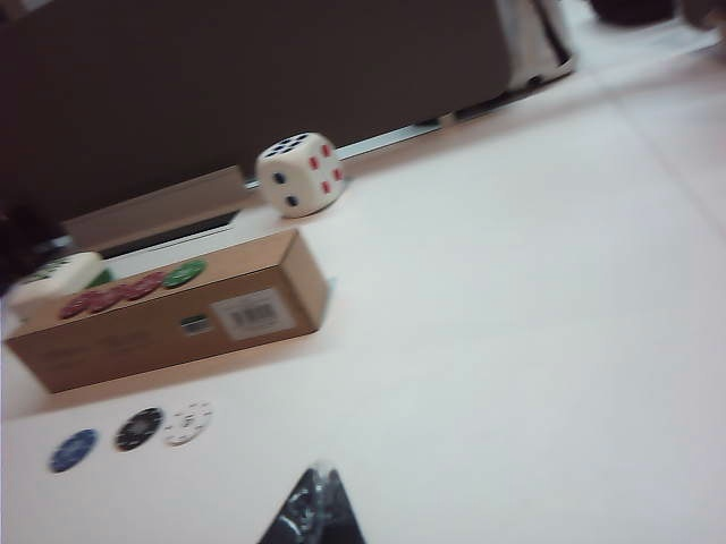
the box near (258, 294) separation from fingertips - 32 centimeters.
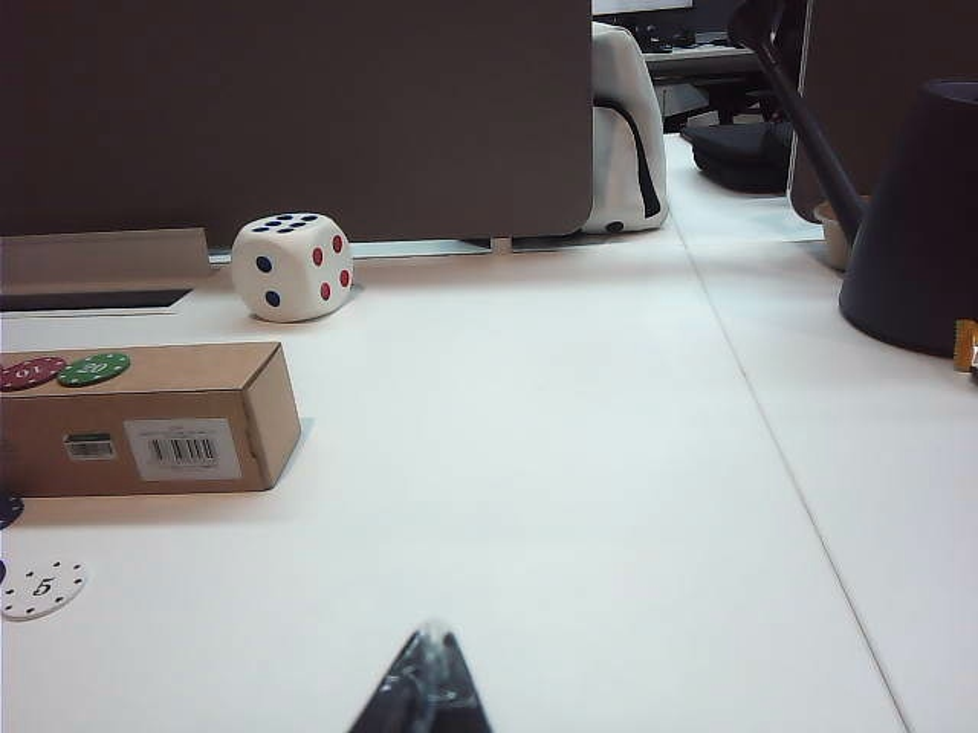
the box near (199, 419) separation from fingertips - 33 centimeters.
